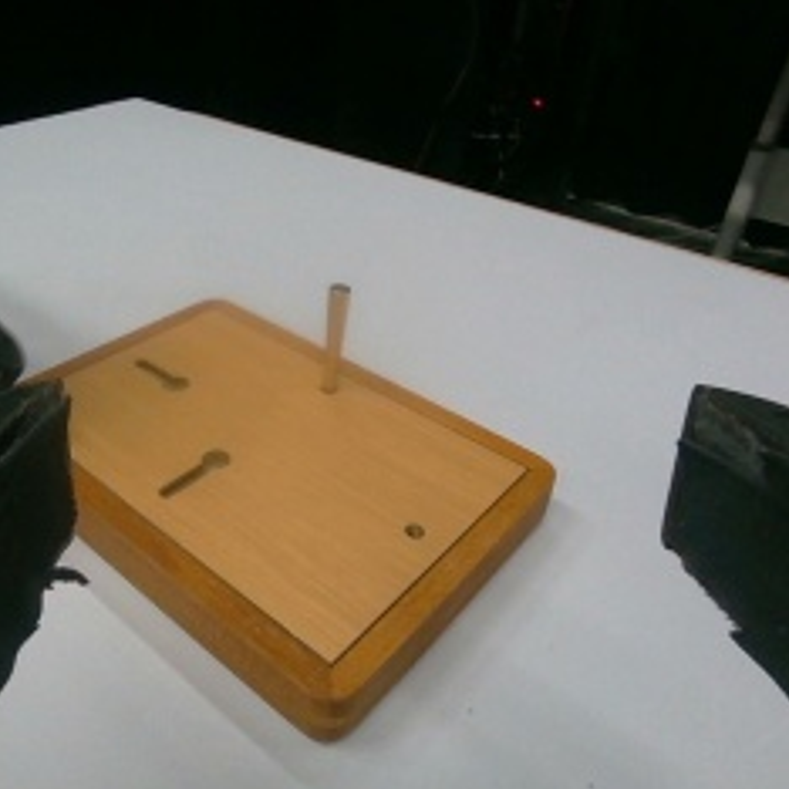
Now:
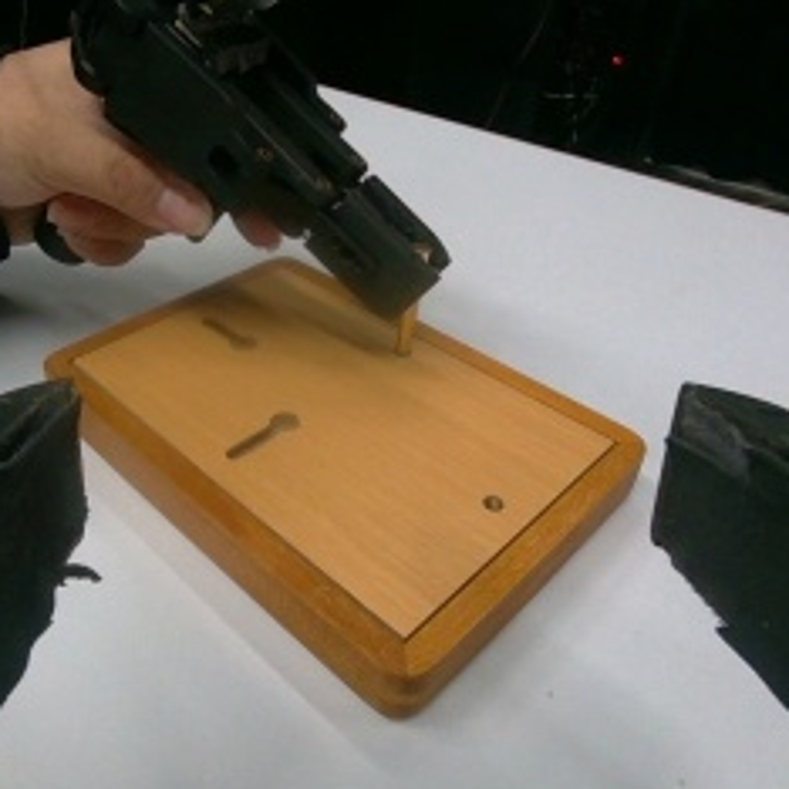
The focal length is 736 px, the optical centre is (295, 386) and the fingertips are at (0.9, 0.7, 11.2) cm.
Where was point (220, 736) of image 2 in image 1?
[155, 769]
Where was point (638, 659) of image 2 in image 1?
[553, 675]
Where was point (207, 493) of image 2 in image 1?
[140, 532]
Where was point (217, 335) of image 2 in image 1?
[150, 376]
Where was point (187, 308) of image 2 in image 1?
[120, 350]
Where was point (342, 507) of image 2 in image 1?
[271, 540]
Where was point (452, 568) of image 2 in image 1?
[375, 595]
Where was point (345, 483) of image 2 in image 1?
[274, 517]
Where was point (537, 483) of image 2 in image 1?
[455, 511]
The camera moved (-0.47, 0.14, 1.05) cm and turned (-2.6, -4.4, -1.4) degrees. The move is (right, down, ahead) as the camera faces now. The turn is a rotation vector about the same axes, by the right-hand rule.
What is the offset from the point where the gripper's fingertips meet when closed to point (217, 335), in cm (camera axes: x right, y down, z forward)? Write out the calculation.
In image 1: (150, 376)
Lens distortion: small
Without the rotation = (150, 376) rotated by (2.6, 4.4, 1.4) degrees = (208, 340)
Shift in x = 208 - 217 = -9 px, too small to triangulate
Depth ≈ 27.3 cm
Right of the camera = (x - centre x) · depth / focal length = (217 - 295) · 27.3 / 736 = -2.9 cm
Down from the camera = (y - centre y) · depth / focal length = (335 - 386) · 27.3 / 736 = -1.9 cm
From the fingertips = (right, down, depth) - fingertips = (-2.9, -1.9, 27.3) - (0.9, 0.7, 11.2) = (-3.8, -2.6, 16.1) cm
Between the fingers? no
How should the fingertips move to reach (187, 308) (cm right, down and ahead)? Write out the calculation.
In image 1: (120, 350)
Lens distortion: small
Without the rotation = (120, 350) rotated by (2.6, 4.4, 1.4) degrees = (180, 314)
Shift in x = 180 - 187 = -7 px, too small to triangulate
Depth ≈ 28.9 cm
Right of the camera = (x - centre x) · depth / focal length = (187 - 295) · 28.9 / 736 = -4.2 cm
Down from the camera = (y - centre y) · depth / focal length = (308 - 386) · 28.9 / 736 = -3.1 cm
From the fingertips = (right, down, depth) - fingertips = (-4.2, -3.1, 28.9) - (0.9, 0.7, 11.2) = (-5.1, -3.8, 17.7) cm
Between the fingers? no
